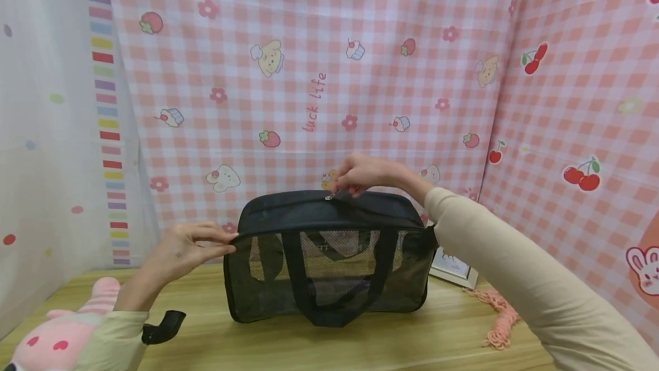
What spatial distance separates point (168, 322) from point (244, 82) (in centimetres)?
48.9

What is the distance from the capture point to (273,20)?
563mm

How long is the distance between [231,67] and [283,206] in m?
0.344

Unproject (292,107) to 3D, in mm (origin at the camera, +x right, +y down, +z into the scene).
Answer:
(-81, -192, 621)

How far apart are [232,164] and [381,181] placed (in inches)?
15.57

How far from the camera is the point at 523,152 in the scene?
629 millimetres

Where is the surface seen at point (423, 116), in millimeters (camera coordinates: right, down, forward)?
(231, -187, 674)

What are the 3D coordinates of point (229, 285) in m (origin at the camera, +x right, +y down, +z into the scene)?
(-0.167, 0.187, 0.477)

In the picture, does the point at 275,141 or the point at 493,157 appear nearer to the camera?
the point at 275,141

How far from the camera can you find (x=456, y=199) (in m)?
0.318

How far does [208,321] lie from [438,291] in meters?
0.497

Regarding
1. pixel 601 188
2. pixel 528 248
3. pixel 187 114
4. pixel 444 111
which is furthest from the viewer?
pixel 444 111

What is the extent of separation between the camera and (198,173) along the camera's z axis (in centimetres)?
64.4

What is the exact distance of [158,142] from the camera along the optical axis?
60.5cm

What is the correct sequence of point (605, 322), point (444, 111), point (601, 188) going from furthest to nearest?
point (444, 111)
point (601, 188)
point (605, 322)

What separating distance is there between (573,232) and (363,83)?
53.5 centimetres

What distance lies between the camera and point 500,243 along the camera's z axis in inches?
10.55

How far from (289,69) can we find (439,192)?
44.8 cm

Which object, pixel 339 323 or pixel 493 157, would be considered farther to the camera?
pixel 493 157

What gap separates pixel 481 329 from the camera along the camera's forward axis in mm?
531

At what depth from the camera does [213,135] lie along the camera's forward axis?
0.617 metres

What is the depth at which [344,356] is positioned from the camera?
46.9 centimetres

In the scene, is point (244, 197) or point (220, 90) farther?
point (244, 197)
